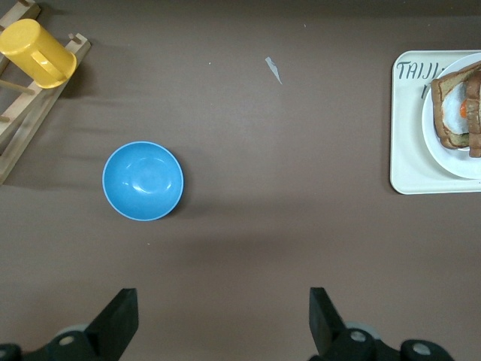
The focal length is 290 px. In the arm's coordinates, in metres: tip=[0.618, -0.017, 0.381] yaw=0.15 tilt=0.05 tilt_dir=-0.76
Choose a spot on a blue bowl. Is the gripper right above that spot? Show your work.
Blue bowl: at (143, 178)
Going straight down, the gripper lands at: (230, 190)
Gap right in the picture ≈ -0.159 m
Gap up in the picture ≈ 0.027 m
Picture right, in the arm's axes = (cos(yaw), sin(yaw)) = (cos(0.15), sin(0.15)) = (0.989, 0.149)
Picture up, in the arm's axes = (-sin(yaw), cos(yaw)) = (-0.149, 0.989)
Move = gap right · picture right + gap up · picture up = -0.159 · (0.989, 0.149) + 0.027 · (-0.149, 0.989) = (-0.161, 0.003) m
Goal = tip + move = (0.618, -0.017) + (-0.161, 0.003) = (0.457, -0.014) m
Length of the move = √((-0.161)² + 0.003²) = 0.161 m
Lined up (within 0.02 m)? 0.161 ≥ 0.02, so no
